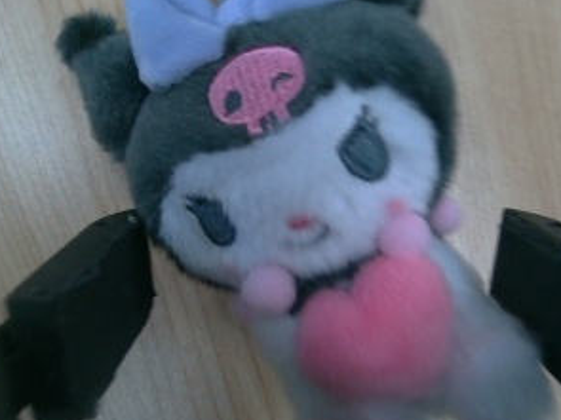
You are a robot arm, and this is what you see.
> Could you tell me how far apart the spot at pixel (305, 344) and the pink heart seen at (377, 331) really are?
0.5 inches.
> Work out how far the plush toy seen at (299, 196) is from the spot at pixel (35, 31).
4.1 inches.
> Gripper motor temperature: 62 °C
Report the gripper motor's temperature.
The gripper motor's temperature is 62 °C.
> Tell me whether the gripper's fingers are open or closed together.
The gripper's fingers are open, with a gap between them.
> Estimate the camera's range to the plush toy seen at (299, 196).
2.7 inches.
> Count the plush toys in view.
One plush toy.
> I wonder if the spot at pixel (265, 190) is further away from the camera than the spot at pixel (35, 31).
Nope.
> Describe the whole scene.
A plush character with a white face, a dark hood and a light purple bow lies on a light wood-grain surface, holding a pink heart. There is a pink skull on its hood. Black gripper fingers show at the left and right edges of the photo.
